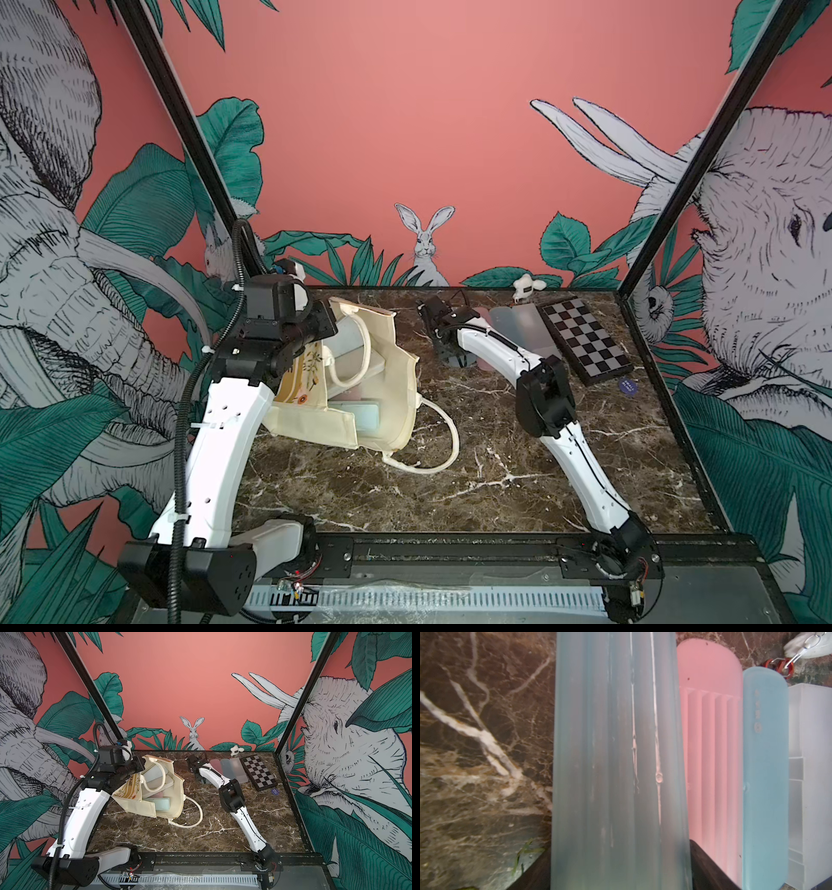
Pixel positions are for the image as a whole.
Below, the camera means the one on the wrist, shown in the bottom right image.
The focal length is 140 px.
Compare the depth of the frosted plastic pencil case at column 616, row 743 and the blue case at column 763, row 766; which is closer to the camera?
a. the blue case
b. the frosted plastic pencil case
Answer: b. the frosted plastic pencil case
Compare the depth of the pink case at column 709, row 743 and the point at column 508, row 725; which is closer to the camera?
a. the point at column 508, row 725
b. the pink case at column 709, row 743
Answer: a. the point at column 508, row 725
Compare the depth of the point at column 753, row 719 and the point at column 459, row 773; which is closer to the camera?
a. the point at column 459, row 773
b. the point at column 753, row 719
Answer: a. the point at column 459, row 773
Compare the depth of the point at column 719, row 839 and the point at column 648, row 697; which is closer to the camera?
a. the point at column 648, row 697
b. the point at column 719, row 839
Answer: a. the point at column 648, row 697
